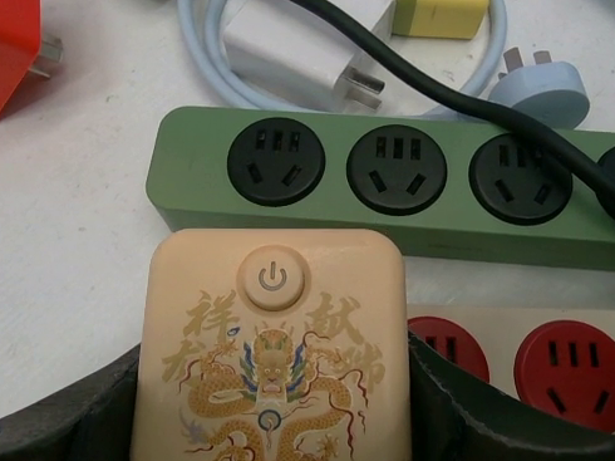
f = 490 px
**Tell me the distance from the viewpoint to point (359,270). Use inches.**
Roughly 4.1 in

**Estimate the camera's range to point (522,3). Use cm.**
Roughly 24.2 cm

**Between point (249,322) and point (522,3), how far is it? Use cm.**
Roughly 22.7 cm

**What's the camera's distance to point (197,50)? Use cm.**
Roughly 22.4 cm

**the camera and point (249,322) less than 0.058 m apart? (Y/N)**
N

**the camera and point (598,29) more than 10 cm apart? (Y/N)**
Y

